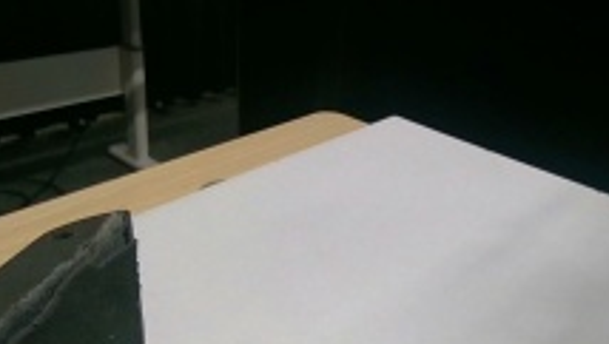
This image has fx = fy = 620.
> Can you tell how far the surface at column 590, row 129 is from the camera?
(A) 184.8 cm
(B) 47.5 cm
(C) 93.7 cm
C
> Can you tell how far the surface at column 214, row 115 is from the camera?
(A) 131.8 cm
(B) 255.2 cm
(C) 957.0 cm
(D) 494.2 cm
B
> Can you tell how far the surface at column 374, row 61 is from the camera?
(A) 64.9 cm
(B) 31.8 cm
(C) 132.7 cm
C
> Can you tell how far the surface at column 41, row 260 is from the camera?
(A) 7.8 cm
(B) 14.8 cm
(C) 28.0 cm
A
